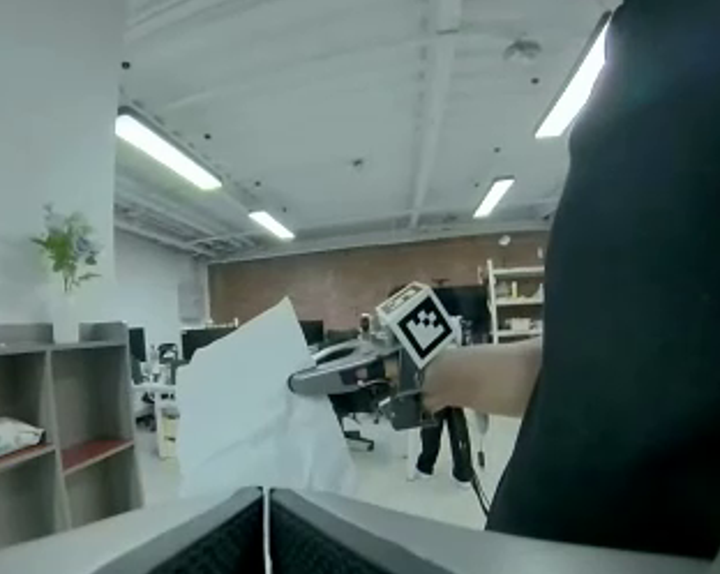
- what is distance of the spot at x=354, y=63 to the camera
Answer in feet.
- 7.4 ft
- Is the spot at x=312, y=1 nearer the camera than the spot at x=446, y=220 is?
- Yes
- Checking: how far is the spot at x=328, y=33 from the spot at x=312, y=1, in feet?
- 0.9 ft
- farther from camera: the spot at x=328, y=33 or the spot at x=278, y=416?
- The spot at x=328, y=33
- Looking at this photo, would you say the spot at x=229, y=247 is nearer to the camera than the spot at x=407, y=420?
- No
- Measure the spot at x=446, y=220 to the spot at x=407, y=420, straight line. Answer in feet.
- 17.1 ft
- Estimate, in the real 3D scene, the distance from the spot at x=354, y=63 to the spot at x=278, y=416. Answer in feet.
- 8.4 ft
